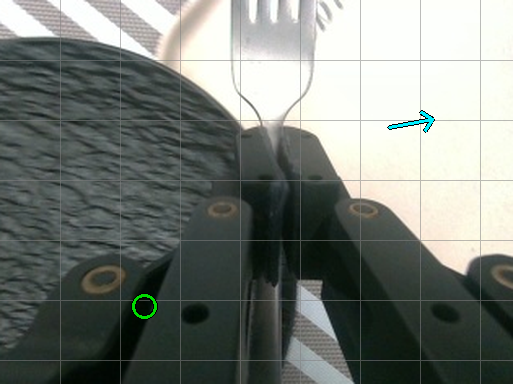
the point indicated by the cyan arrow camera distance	19 centimeters
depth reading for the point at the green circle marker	6 centimeters
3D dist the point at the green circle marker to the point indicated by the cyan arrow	18 centimeters
